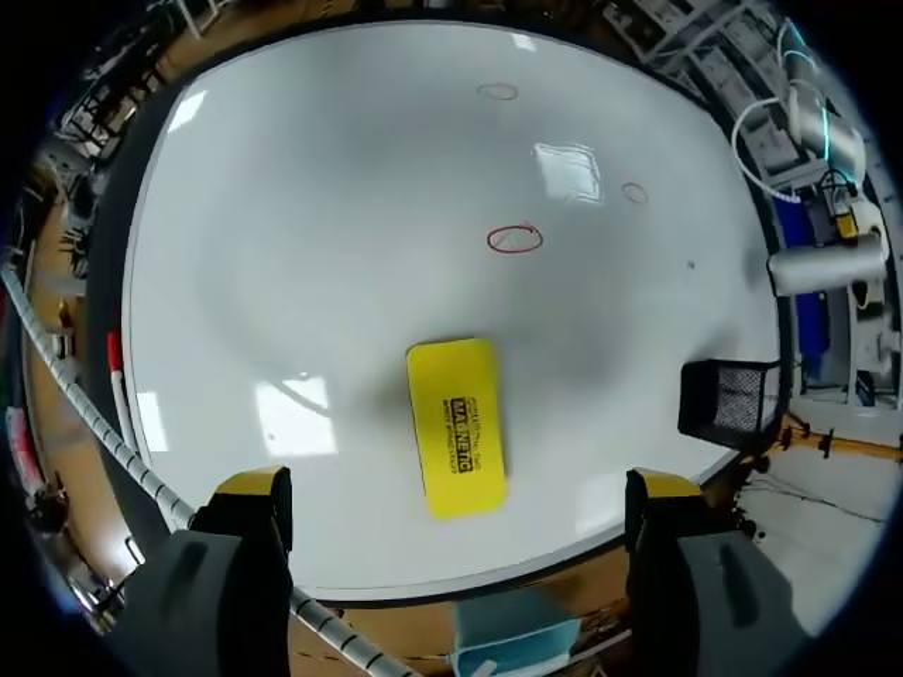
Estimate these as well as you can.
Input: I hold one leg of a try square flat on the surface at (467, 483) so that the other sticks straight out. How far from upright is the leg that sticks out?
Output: Approximately 2°.
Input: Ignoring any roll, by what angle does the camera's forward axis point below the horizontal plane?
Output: Approximately 81°.
